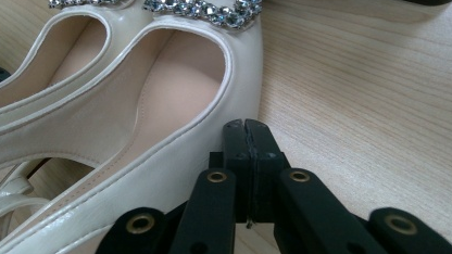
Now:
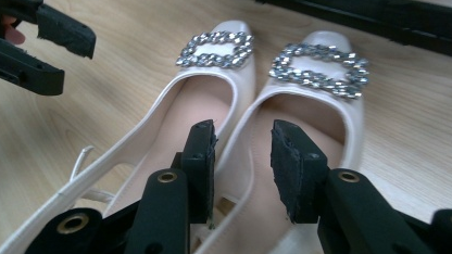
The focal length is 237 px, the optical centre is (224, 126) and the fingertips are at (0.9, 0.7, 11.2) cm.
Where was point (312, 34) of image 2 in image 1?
out of view
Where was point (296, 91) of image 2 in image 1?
[170, 24]
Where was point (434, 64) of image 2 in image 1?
[354, 3]
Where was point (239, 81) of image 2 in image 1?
[116, 20]
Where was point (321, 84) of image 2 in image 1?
[196, 11]
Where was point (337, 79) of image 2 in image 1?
[220, 6]
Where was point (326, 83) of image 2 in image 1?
[203, 9]
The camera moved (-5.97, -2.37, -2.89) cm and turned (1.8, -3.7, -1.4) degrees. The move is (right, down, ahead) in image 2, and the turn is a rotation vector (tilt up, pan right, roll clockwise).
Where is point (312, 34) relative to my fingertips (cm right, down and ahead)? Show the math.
In image 1: out of view, so can't triangulate
Depth by eye ~ 20.2 cm
Right of the camera ~ 7.6 cm
Down from the camera ~ -8.0 cm
From the fingertips = (right, down, depth) - fingertips = (7.6, -8.0, 20.2) - (0.9, 0.7, 11.2) = (6.7, -8.7, 9.0) cm
Is that point where the fingertips would close? no
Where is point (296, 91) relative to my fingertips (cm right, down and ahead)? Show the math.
In image 1: (170, 24)
Lens distortion: small
Corrected for the turn = (170, 24) rotated by (-1.8, 3.7, 1.4) degrees = (189, 33)
Shift in x = 189 - 296 = -107 px
Pixels from centre = 189 - 224 = -35 px
Depth = (focal length * move right - pixels from centre * move ahead) / shift = (237 * (-5.97) - (-35) * (-2.89)) / (-107) = (-1414.89 - 101.15) / (-107) = -1516.04 / (-107) = 14.2 cm
Right of the camera = (x - centre x) * depth / focal length = (296 - 224) * 14.2 / 237 = 4.3 cm
Down from the camera = (y - centre y) * depth / focal length = (91 - 126) * 14.2 / 237 = -2.1 cm
From the fingertips = (right, down, depth) - fingertips = (4.3, -2.1, 14.2) - (0.9, 0.7, 11.2) = (3.4, -2.8, 3.0) cm
Is that point where the fingertips would close? no
